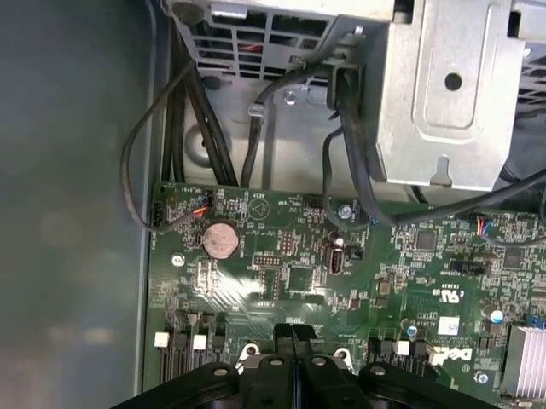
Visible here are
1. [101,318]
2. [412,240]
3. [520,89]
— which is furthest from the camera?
[412,240]

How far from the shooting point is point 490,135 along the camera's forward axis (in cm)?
11.7

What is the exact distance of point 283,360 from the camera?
0.113m

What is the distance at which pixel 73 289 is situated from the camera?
0.376ft

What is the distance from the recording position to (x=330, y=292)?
20.6 cm

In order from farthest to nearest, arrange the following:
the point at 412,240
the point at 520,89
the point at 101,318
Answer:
the point at 412,240 → the point at 520,89 → the point at 101,318

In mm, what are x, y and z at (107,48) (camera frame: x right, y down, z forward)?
(-61, -60, 124)

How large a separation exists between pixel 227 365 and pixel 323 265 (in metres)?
0.107

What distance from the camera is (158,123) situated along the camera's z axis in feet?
0.647

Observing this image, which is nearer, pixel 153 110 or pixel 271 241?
pixel 153 110

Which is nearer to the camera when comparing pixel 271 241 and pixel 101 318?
pixel 101 318

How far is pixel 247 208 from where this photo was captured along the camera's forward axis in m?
0.197

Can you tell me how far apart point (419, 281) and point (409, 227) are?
35 millimetres

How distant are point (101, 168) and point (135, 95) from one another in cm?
4.8

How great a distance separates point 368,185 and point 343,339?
0.390 ft

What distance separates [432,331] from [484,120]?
0.485ft

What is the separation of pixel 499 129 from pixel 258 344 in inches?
6.56

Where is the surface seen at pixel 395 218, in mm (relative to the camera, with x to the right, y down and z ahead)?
(68, 5, 186)

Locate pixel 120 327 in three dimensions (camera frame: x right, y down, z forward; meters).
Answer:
(-0.074, 0.058, 0.165)

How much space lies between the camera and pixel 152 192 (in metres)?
0.195

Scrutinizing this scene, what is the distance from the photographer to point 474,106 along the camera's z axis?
0.115 m

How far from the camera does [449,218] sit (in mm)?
207

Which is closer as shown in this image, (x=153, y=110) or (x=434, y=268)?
(x=153, y=110)
